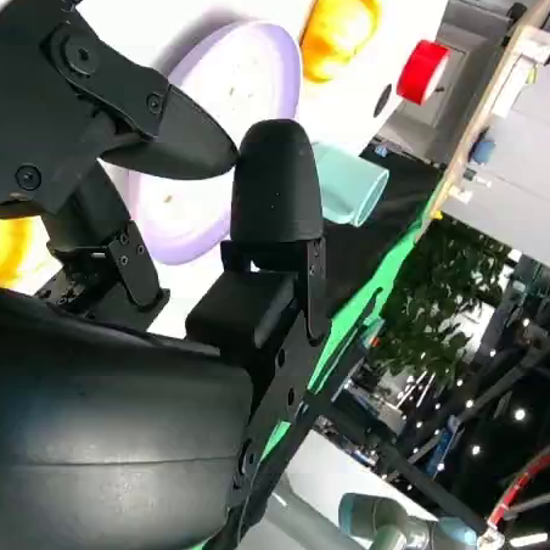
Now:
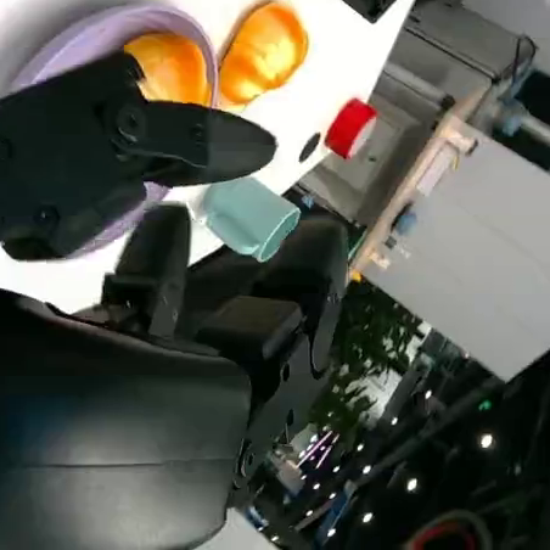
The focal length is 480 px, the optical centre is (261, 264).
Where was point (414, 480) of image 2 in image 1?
[521, 409]
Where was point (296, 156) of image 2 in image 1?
[371, 112]
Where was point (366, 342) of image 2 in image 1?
[454, 278]
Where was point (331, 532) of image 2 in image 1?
[440, 466]
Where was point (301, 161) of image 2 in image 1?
[375, 115]
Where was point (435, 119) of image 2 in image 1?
[505, 34]
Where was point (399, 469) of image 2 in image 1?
[504, 400]
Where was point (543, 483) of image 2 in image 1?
out of view
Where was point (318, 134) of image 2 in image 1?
[389, 85]
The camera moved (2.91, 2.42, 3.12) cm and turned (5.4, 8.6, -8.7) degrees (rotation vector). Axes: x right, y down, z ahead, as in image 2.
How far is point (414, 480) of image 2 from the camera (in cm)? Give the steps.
Same point in image 1: (521, 409)
Lens distortion: small
With the camera's turn undone = (521, 409) rotated by (-5.4, -8.6, 8.7) degrees = (415, 481)
Parallax in x = 415 − 414 = 1 px, too small to triangulate
Depth ≈ 438.2 cm
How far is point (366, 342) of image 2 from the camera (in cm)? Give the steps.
Same point in image 1: (454, 278)
Lens distortion: small
With the camera's turn undone = (454, 278) rotated by (-5.4, -8.6, 8.7) degrees = (369, 344)
Parallax in x = 369 − 366 = 3 px, too small to triangulate
Depth ≈ 390.5 cm
